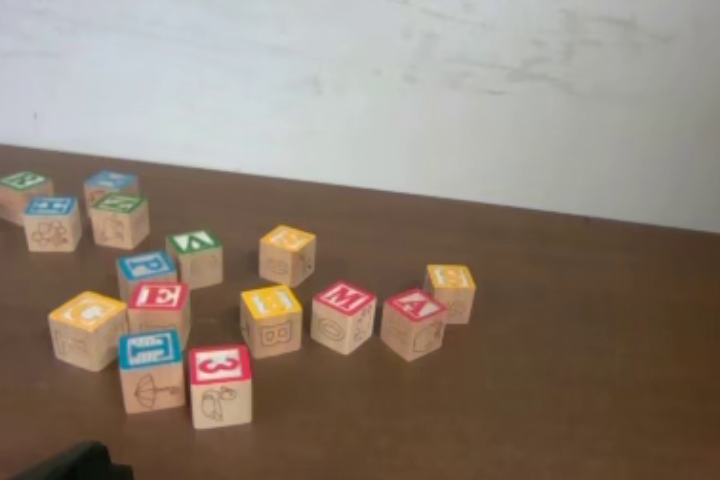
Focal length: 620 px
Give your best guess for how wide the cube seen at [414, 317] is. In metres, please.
0.041 metres

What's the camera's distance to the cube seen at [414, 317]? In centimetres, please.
39.0 centimetres

